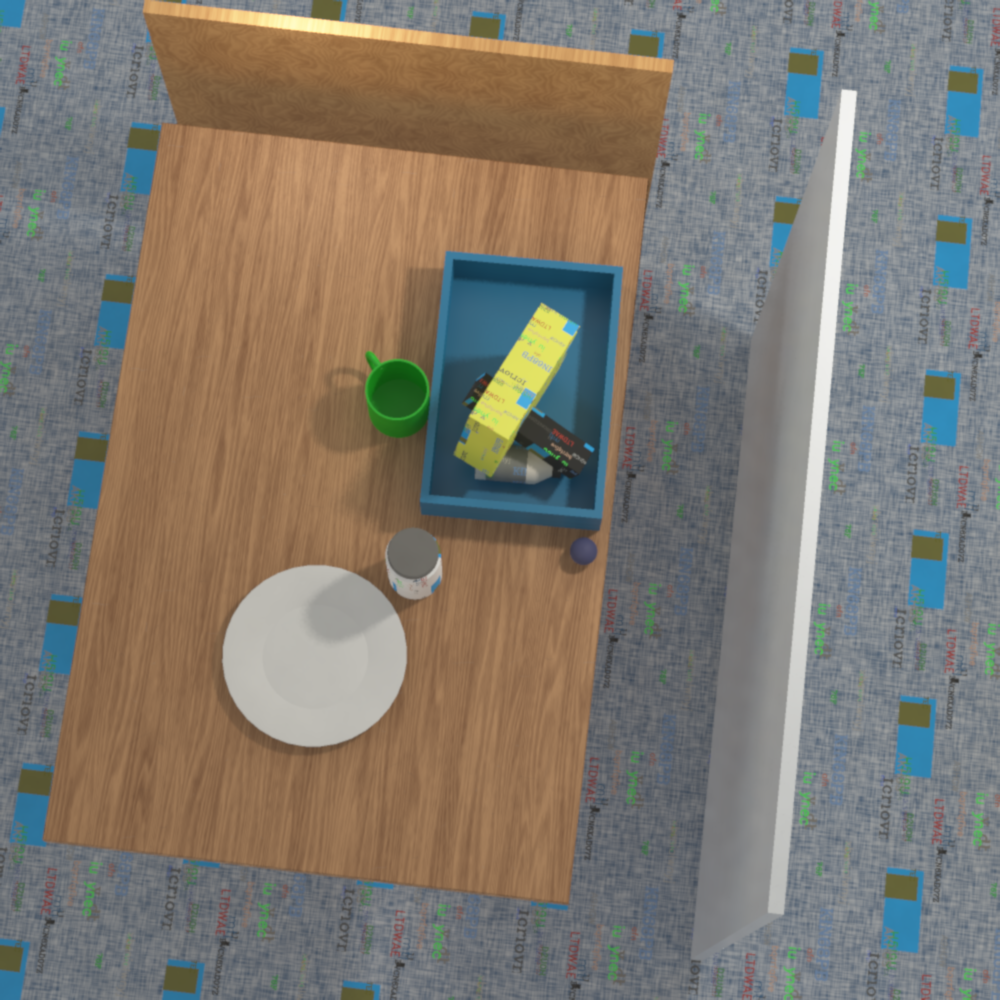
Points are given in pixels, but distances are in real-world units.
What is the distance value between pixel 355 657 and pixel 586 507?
39.9cm

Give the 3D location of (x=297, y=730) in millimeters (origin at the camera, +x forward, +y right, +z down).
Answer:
(3296, -286, 326)

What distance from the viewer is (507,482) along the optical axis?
3.397 metres

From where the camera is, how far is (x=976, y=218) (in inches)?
168.38

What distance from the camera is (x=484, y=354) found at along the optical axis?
11.302 ft

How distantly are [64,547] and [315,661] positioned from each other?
3.088 ft

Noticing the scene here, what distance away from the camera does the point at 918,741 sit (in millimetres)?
4040

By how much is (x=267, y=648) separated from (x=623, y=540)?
3.191 ft

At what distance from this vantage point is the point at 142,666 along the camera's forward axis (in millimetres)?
3329

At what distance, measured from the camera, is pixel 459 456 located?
3337 mm

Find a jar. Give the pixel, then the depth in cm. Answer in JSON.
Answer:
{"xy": [414, 563], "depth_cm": 322.7}

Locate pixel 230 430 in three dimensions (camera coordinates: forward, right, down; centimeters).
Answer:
(341.6, -39.5, -10.2)

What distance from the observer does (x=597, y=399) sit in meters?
3.429

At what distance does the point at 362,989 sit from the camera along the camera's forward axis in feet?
12.890

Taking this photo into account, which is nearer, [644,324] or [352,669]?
[352,669]

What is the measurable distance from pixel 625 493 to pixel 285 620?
0.978 m

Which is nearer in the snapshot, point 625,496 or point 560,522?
point 560,522

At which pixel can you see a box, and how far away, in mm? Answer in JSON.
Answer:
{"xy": [515, 389], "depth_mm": 3217}

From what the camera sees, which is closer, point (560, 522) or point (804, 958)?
point (560, 522)
